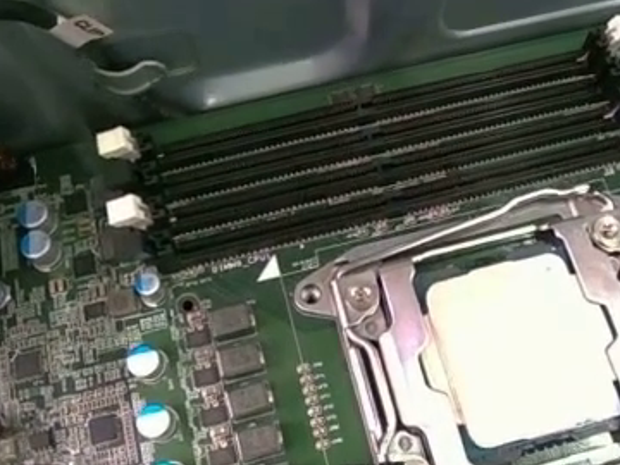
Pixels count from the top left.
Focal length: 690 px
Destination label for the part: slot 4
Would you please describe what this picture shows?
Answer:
It shows a close-up of a green computer motherboard with a processor in a metal-framed socket, a row of long black slots and many small electronic components.
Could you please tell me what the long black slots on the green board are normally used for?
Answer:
They are normally used to hold computer memory modules.
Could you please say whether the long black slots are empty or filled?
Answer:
The long black slots are empty.
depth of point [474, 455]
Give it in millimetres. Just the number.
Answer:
164
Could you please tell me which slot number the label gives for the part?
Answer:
The label gives slot 4.
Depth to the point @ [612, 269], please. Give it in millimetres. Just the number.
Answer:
177
